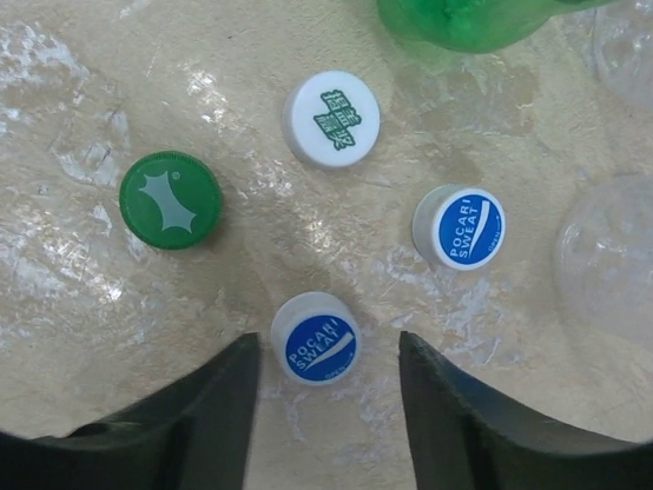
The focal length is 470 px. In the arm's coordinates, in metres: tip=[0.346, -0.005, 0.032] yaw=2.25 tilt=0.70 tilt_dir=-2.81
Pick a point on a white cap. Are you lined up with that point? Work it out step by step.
White cap: at (331, 114)
Going straight down, the gripper lands at: (322, 336)
Offset right in the picture ≈ 0.003 m
Offset up in the picture ≈ 0.071 m
Picture right, in the arm's axes = (cos(yaw), sin(yaw)) = (cos(2.25), sin(2.25)) = (-0.628, 0.778)
Picture up, in the arm's axes = (-sin(yaw), cos(yaw)) = (-0.778, -0.628)
Move = offset right × picture right + offset up × picture up = 0.003 × (-0.628, 0.778) + 0.071 × (-0.778, -0.628) = (-0.057, -0.042) m
New position = tip + move = (0.346, -0.005) + (-0.057, -0.042) = (0.289, -0.047) m
Length of the move = √((-0.057)² + (-0.042)²) = 0.071 m
Lined up (within 0.02 m)? 0.071 ≥ 0.02, so no
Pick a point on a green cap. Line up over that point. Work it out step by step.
Green cap: at (170, 197)
Going straight down, the gripper lands at: (322, 336)
Offset right in the picture ≈ -0.046 m
Offset up in the picture ≈ 0.046 m
Picture right, in the arm's axes = (cos(yaw), sin(yaw)) = (cos(2.25), sin(2.25)) = (-0.628, 0.778)
Picture up, in the arm's axes = (-sin(yaw), cos(yaw)) = (-0.778, -0.628)
Move = offset right × picture right + offset up × picture up = -0.046 × (-0.628, 0.778) + 0.046 × (-0.778, -0.628) = (-0.007, -0.065) m
New position = tip + move = (0.346, -0.005) + (-0.007, -0.065) = (0.339, -0.070) m
Length of the move = √((-0.007)² + (-0.065)²) = 0.065 m
Lined up before moving (within 0.02 m)? 0.065 ≥ 0.02, so no
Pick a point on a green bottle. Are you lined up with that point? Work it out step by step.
Green bottle: at (457, 24)
Going straight down, the gripper lands at: (322, 336)
Offset right in the picture ≈ 0.034 m
Offset up in the picture ≈ 0.092 m
Picture right, in the arm's axes = (cos(yaw), sin(yaw)) = (cos(2.25), sin(2.25)) = (-0.628, 0.778)
Picture up, in the arm's axes = (-sin(yaw), cos(yaw)) = (-0.778, -0.628)
Move = offset right × picture right + offset up × picture up = 0.034 × (-0.628, 0.778) + 0.092 × (-0.778, -0.628) = (-0.093, -0.031) m
New position = tip + move = (0.346, -0.005) + (-0.093, -0.031) = (0.253, -0.036) m
Length of the move = √((-0.093)² + (-0.031)²) = 0.098 m
Lined up (within 0.02 m)? 0.098 ≥ 0.02, so no
